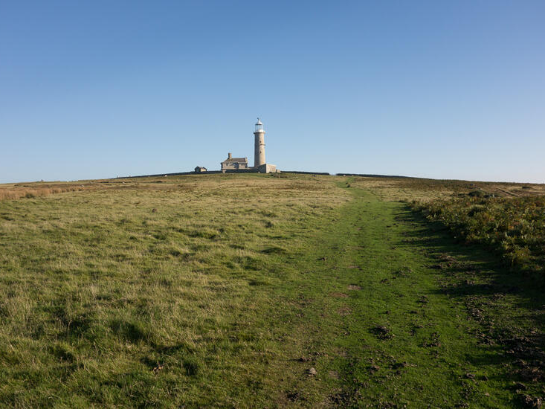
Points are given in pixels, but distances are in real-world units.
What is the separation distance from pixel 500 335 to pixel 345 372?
402 centimetres

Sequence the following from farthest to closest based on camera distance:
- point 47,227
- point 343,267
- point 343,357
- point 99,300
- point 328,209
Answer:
point 328,209
point 47,227
point 343,267
point 99,300
point 343,357

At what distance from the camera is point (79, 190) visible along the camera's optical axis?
50974mm

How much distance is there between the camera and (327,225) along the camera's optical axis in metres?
23.0

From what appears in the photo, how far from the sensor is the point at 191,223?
21.8 meters

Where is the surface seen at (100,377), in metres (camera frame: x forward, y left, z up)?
(5.76, 3.23, -3.24)

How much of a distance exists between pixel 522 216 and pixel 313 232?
12679 mm

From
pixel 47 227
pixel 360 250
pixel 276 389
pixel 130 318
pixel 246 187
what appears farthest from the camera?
pixel 246 187

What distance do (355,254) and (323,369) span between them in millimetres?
9428

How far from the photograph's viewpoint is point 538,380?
576 cm

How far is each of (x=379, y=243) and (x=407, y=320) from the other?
9326mm

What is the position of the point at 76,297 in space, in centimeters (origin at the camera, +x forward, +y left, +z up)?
(941, 602, -284)

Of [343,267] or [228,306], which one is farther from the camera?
[343,267]

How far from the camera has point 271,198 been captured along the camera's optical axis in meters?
42.3

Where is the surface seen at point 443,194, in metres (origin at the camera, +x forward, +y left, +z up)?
(51.10, -27.03, 1.57)

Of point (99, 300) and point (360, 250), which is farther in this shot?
point (360, 250)

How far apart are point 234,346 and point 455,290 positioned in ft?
24.6

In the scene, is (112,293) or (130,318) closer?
(130,318)

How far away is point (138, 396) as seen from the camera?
5345 millimetres

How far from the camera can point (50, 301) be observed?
9025mm

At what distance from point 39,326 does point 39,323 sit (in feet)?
0.70

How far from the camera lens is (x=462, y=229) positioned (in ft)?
58.3

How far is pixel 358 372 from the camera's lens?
6035 millimetres
